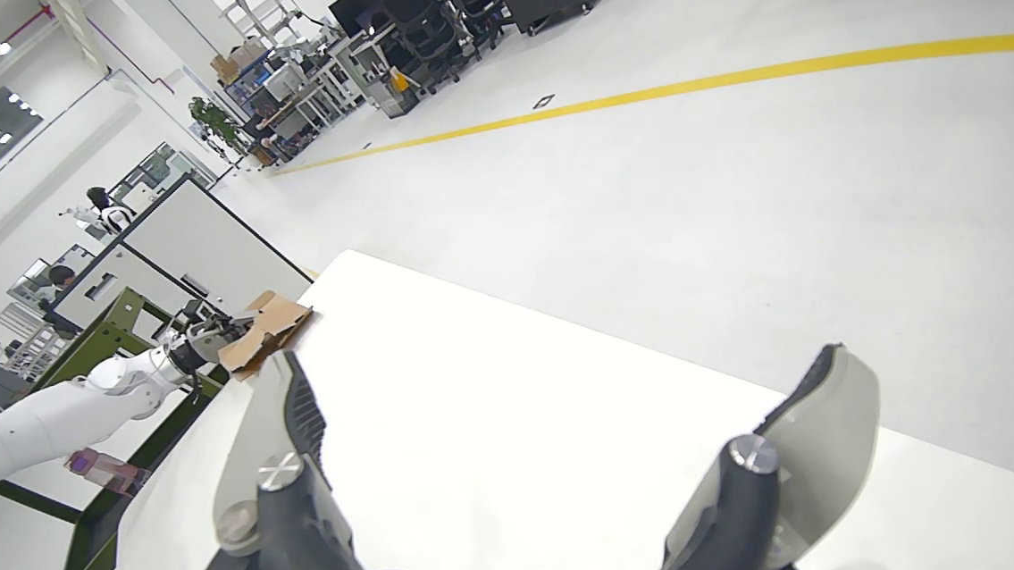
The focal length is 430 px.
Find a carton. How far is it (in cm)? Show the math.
Pixel: (263, 331)
Edge pixels: (224, 368), (291, 301)
Size in pixels = √((291 - 224)² + (368 - 301)²) = 95 px
Physical size ≈ 14.7 cm
Depth = focal length × physical size / size in pixels = 430 × 14.7 / 95 = 66.5 cm
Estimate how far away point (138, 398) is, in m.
0.638
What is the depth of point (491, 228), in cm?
181.8
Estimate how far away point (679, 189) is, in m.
1.381
